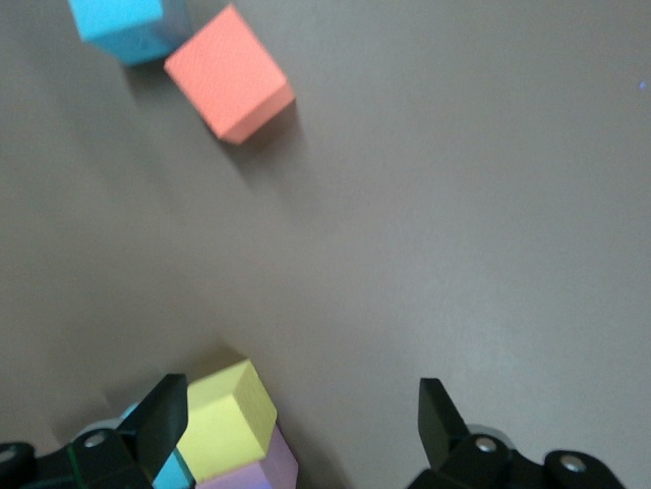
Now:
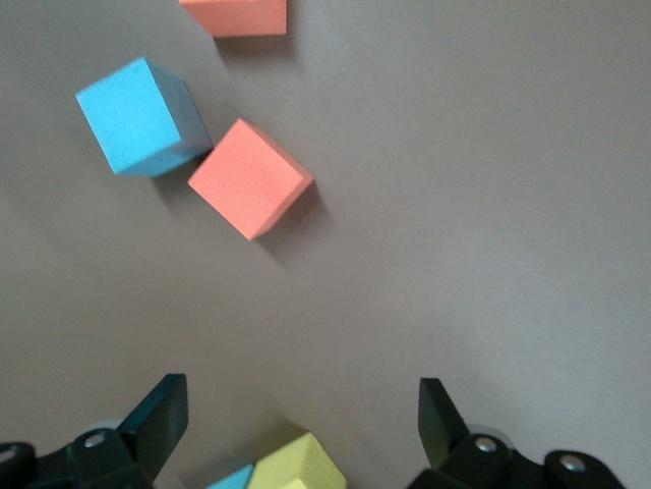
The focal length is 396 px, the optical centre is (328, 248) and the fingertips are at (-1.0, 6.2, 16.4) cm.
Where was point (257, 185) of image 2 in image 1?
[237, 77]
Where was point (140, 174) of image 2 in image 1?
[111, 55]
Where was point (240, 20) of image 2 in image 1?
out of view
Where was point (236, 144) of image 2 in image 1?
[222, 30]
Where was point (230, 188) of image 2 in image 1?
[208, 76]
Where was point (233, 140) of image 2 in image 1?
[219, 25]
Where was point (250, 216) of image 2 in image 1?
[226, 108]
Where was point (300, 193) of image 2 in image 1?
[279, 108]
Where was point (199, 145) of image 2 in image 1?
[180, 34]
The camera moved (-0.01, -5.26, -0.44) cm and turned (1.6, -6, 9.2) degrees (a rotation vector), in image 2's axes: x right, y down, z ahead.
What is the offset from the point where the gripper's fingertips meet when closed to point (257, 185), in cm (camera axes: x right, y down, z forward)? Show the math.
Match in image 1: (237, 77)
Lens distortion: small
Without the rotation = (237, 77) rotated by (-1.6, 6, -9.2) degrees = (256, 106)
Shift in y = 106 - 185 = -79 px
Pixels from centre = 106 - 248 = -142 px
Depth = (focal length * move down - pixels from centre * move ahead) / shift = (396 * (-5.26) - (-142) * (-0.44)) / (-79) = (-2082.96 - 62.48) / (-79) = -2145.44 / (-79) = 27.2 cm
Right of the camera = (x - centre x) * depth / focal length = (257 - 328) * 27.2 / 396 = -4.9 cm
Down from the camera = (y - centre y) * depth / focal length = (185 - 248) * 27.2 / 396 = -4.3 cm
Offset = (right, down, depth) - fingertips = (-4.9, -4.3, 27.2) - (-1.0, 6.2, 16.4) = (-3.9, -10.5, 10.8) cm
Between the fingers? no
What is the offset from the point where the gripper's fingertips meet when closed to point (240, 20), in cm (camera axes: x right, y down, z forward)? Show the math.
Match in image 1: out of view, so can't triangulate
Estimated depth ~ 28.7 cm
Right of the camera ~ -6.5 cm
Down from the camera ~ -16.7 cm
Offset = (right, down, depth) - fingertips = (-6.5, -16.7, 28.7) - (-1.0, 6.2, 16.4) = (-5.5, -22.9, 12.3) cm
Between the fingers? no
